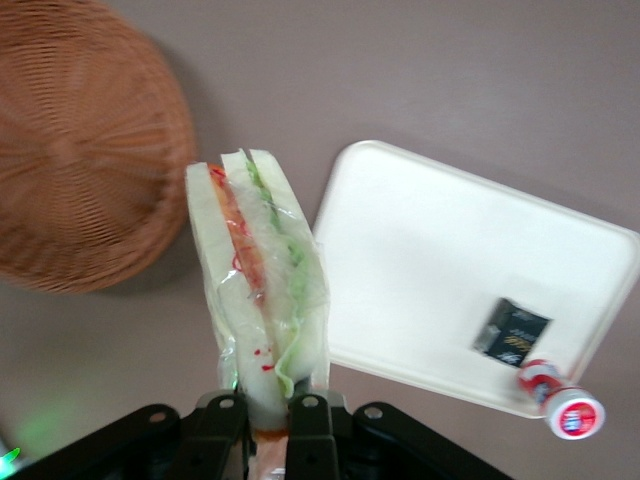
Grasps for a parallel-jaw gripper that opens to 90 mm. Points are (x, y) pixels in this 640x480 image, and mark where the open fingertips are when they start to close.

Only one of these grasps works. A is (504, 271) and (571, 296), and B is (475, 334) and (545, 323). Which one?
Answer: B

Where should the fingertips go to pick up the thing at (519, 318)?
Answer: [[483, 358], [521, 298]]

